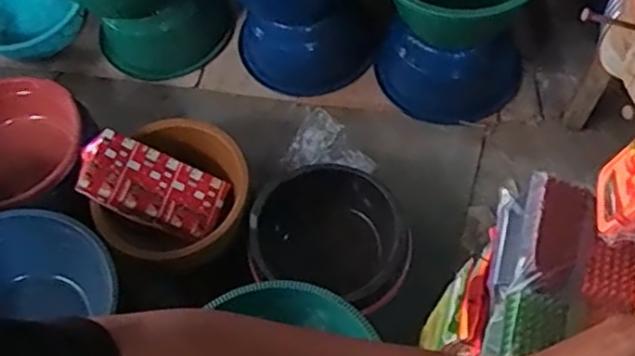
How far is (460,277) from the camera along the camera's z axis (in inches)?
34.24

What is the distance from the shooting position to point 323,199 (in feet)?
4.44

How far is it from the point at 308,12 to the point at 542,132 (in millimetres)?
652

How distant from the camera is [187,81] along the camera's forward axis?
1730mm

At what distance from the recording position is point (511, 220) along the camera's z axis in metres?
0.80

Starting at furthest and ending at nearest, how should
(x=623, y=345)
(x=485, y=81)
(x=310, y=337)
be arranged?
(x=485, y=81) → (x=310, y=337) → (x=623, y=345)

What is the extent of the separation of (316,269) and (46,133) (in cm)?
67.9

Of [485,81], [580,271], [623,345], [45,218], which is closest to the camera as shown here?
[623,345]

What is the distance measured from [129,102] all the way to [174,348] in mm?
1399

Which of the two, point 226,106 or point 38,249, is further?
point 226,106

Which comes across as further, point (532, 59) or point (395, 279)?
point (532, 59)

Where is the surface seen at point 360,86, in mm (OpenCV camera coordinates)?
(110, -233, 1665)

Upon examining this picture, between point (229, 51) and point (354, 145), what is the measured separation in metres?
0.43

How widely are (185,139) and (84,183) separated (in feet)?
0.74

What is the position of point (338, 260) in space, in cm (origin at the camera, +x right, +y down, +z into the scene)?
(4.5, 17.7, 141.4)

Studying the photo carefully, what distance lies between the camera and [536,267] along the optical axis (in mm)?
693

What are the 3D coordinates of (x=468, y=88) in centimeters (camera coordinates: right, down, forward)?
(37.1, -22.0, 161.0)

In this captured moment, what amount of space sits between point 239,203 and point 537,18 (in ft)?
2.96

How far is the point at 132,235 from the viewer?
4.523 ft

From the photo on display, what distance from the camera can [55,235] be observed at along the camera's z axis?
1.17 metres

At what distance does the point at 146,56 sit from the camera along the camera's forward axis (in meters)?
1.71

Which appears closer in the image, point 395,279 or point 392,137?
point 395,279

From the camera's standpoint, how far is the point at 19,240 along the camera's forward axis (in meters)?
1.17
